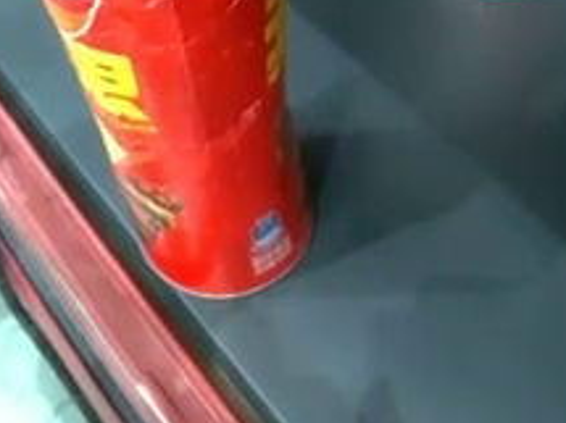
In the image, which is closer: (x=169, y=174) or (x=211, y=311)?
(x=169, y=174)

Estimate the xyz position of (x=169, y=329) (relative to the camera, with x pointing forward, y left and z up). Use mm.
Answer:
(323, 42, -44)

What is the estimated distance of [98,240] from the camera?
34.6 centimetres

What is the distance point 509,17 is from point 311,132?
106 mm

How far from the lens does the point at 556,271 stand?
1.033 feet

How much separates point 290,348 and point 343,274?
3.4cm

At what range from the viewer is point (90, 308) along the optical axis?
0.351 metres

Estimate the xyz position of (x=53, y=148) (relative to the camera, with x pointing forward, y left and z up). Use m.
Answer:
(0.370, 0.100, 0.028)

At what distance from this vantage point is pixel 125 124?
0.231 meters

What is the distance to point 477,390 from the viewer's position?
0.294 m

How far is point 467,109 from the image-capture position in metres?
0.354

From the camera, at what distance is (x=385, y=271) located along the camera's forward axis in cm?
31.9

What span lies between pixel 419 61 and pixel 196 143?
0.165 metres

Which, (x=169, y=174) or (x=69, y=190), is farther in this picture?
(x=69, y=190)

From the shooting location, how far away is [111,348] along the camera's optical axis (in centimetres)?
34.4

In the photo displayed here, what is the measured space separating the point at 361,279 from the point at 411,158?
57 mm

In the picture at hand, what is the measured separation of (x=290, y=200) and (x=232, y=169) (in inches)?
1.79

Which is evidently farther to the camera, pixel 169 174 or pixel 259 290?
pixel 259 290

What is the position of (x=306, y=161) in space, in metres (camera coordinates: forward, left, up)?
(0.348, -0.009, 0.020)

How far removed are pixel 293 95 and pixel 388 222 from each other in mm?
75

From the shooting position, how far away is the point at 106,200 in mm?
350
